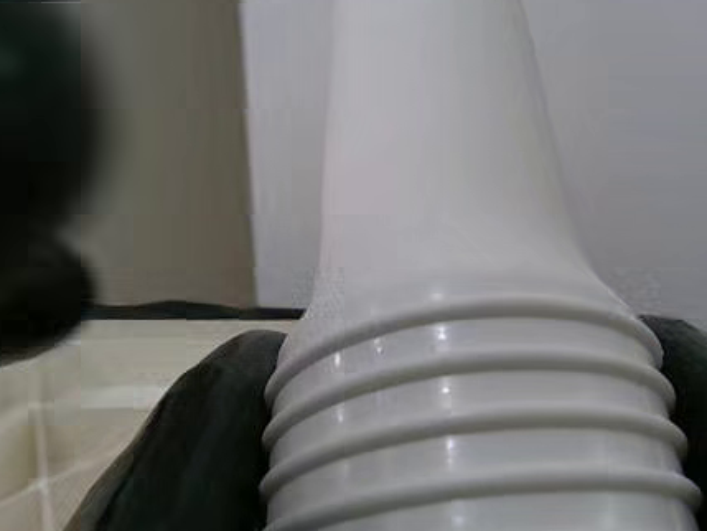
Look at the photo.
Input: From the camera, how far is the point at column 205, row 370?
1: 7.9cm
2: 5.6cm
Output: 1
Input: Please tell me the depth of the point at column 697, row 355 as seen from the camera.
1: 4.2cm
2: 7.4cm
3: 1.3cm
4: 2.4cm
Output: 2
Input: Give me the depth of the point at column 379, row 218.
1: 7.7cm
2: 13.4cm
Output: 1
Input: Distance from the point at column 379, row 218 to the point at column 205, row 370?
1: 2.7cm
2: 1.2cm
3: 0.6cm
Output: 1
